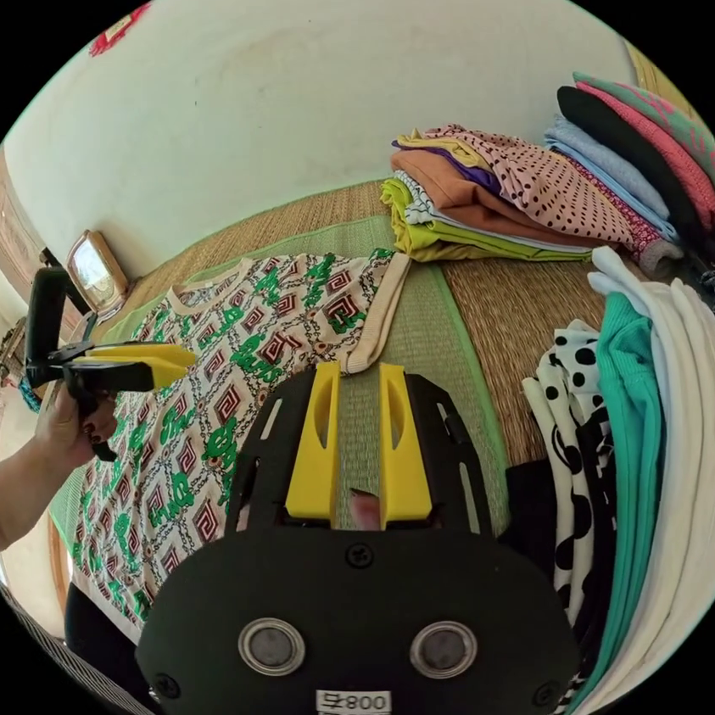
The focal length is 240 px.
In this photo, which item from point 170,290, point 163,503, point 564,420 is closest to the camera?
point 564,420

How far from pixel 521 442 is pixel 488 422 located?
0.031m

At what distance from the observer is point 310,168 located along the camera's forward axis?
47.8 centimetres

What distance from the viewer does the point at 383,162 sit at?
0.464 m

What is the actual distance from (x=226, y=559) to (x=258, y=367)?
228 mm

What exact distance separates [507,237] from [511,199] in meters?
0.065

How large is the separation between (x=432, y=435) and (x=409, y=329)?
0.528ft

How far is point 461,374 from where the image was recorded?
191mm

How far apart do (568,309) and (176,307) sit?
627mm

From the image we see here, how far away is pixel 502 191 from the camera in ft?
0.538

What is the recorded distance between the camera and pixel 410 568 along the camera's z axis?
0.127 ft

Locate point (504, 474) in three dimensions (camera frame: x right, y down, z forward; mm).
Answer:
(106, 83, 139)

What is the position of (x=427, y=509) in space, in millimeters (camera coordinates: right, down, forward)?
(20, 42, 57)

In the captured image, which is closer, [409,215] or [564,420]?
[564,420]

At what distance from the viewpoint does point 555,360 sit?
160mm

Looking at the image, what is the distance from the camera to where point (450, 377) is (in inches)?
7.57

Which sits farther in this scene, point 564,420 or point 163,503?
point 163,503

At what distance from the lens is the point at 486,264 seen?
26.3cm

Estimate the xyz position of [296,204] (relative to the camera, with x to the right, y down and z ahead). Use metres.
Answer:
(-0.152, -0.382, 0.519)

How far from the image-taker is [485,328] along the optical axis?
0.211 meters

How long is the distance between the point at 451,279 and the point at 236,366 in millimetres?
272

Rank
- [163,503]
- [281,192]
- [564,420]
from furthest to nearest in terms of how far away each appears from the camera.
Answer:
1. [281,192]
2. [163,503]
3. [564,420]

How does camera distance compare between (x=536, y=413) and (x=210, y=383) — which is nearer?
(x=536, y=413)
